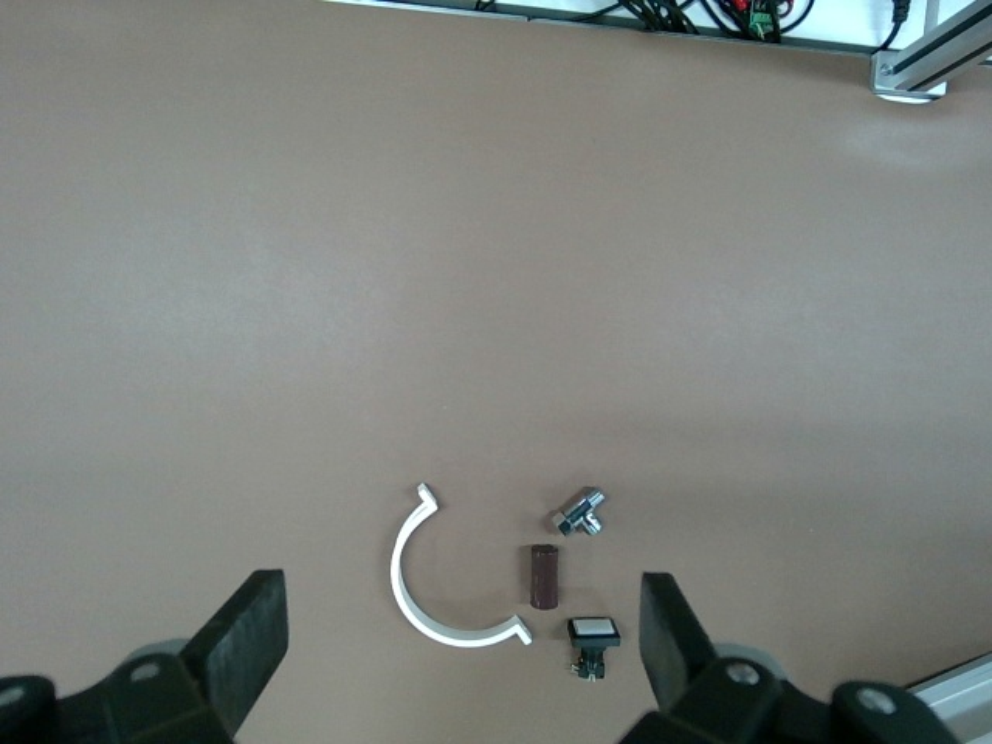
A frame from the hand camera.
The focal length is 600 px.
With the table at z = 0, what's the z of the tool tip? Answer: The drop is 46.7 cm.
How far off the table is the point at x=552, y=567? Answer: It's 2.0 cm up.
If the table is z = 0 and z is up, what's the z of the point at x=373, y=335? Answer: It's 0.0 cm up.
